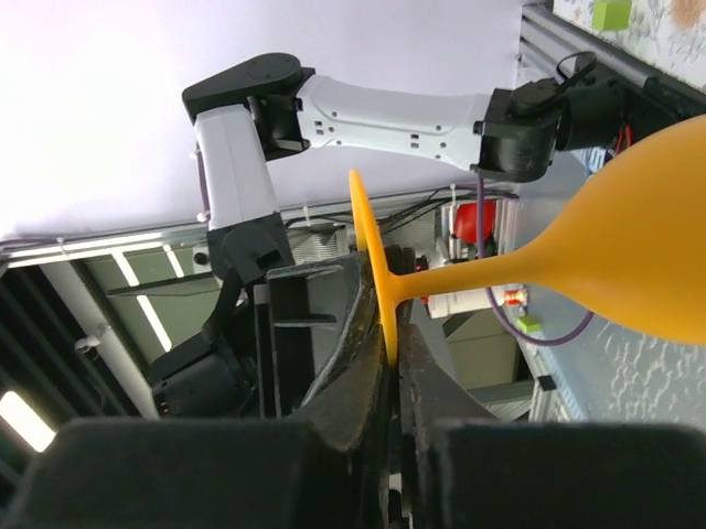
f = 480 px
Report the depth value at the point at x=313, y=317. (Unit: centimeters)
20.4
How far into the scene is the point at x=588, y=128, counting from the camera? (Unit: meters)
0.442
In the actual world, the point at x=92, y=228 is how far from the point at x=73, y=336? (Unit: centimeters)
236.4
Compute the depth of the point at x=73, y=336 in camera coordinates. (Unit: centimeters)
288.5
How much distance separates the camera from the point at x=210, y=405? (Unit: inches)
11.3
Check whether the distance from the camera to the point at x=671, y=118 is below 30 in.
yes
